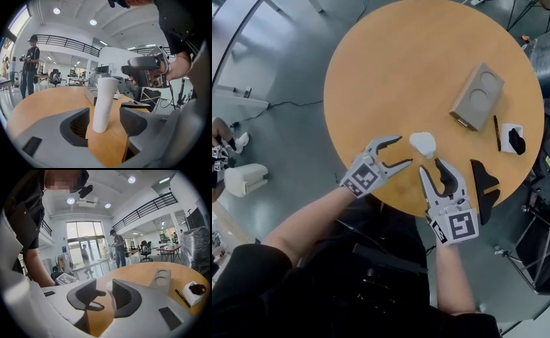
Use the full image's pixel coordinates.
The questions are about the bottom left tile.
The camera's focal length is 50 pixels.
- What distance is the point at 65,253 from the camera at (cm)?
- 413.2 centimetres
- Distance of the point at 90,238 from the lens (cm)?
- 596.5 centimetres
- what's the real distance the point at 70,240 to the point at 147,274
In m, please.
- 6.274 metres
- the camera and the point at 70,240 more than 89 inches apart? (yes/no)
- yes
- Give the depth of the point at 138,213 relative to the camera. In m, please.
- 3.620 metres
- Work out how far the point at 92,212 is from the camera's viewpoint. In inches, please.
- 210.8 inches
